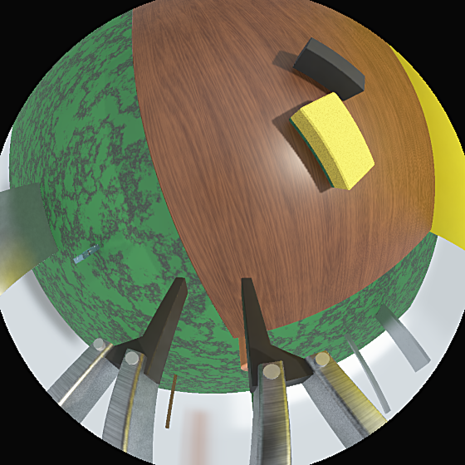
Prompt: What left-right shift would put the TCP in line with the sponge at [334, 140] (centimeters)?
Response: right 12.2 centimeters

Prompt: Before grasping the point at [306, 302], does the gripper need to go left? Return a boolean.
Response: false

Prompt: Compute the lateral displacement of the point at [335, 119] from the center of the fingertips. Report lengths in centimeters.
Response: right 12.8 centimeters

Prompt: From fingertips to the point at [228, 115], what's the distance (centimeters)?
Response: 17.8 centimeters

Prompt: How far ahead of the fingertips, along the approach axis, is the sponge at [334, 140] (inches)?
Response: 3.2 inches

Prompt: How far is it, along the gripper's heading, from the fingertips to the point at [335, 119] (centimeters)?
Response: 8.1 centimeters

